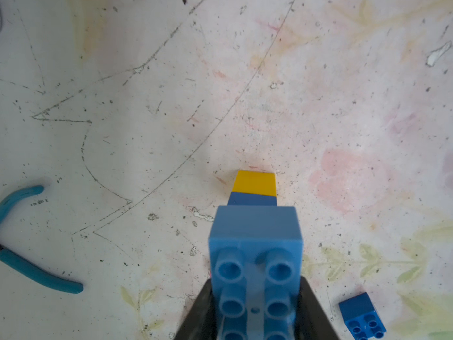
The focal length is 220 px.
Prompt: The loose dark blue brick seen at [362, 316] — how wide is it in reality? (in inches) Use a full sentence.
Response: The loose dark blue brick seen at [362, 316] measures 1.2 in across.

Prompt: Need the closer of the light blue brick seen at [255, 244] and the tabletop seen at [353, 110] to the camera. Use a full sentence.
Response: In the comparison between the light blue brick seen at [255, 244] and the tabletop seen at [353, 110], the closer to the camera is the light blue brick.

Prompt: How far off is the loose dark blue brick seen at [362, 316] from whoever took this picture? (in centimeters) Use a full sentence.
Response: Measured from the camera, the loose dark blue brick seen at [362, 316] is 21.1 cm away.

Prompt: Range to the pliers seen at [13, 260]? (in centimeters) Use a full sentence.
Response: The depth of the pliers seen at [13, 260] is 22.6 cm.

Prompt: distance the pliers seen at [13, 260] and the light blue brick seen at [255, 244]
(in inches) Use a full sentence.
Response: Measured point to point, the pliers seen at [13, 260] and the light blue brick seen at [255, 244] are 11.8 in apart.

